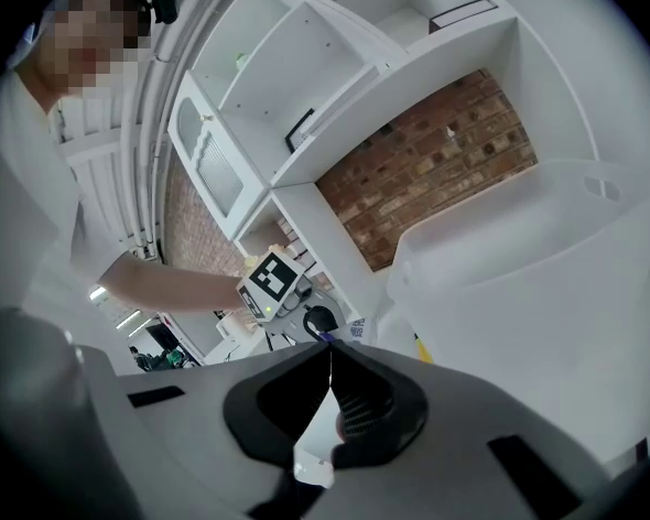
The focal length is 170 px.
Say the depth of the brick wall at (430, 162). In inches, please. 17.6 in
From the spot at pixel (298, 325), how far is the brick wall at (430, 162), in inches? 24.0 in
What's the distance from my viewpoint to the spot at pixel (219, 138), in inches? 14.9 in
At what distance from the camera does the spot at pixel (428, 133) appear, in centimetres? 40.5 cm
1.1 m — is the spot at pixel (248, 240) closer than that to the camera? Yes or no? yes
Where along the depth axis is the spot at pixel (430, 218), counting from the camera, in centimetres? 30.7 cm
